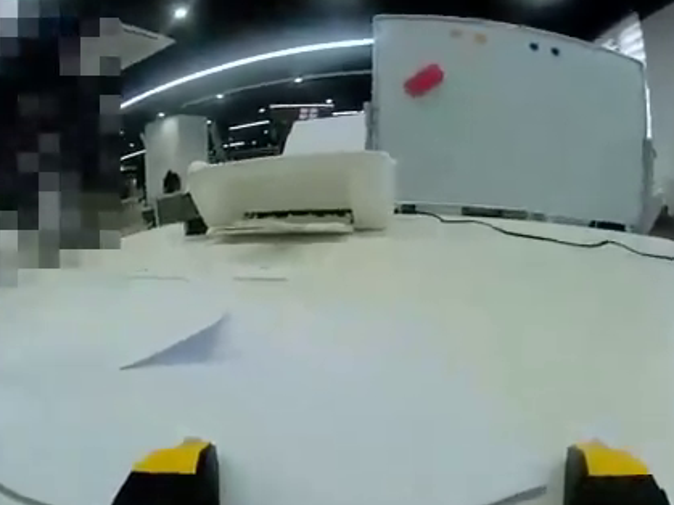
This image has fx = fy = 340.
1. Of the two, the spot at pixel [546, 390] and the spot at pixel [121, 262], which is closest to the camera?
The spot at pixel [546, 390].
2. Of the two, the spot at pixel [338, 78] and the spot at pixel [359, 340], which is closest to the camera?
The spot at pixel [359, 340].
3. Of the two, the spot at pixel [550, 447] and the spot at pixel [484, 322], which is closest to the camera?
The spot at pixel [550, 447].
